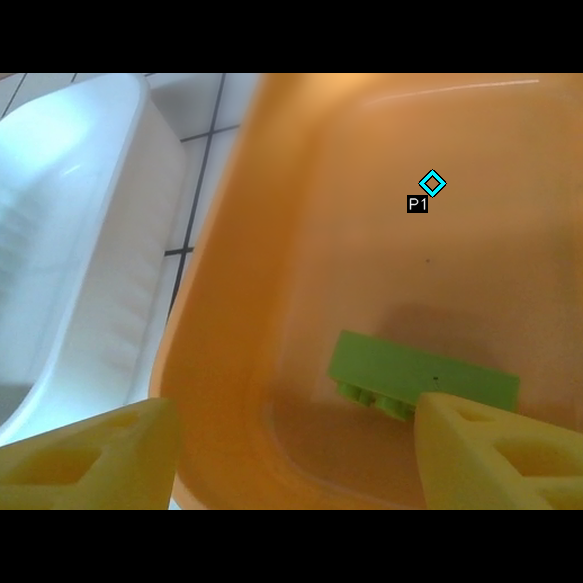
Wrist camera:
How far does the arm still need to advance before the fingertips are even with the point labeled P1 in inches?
5.9 inches forward.
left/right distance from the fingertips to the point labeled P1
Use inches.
I'd say 2.9 inches to the right.
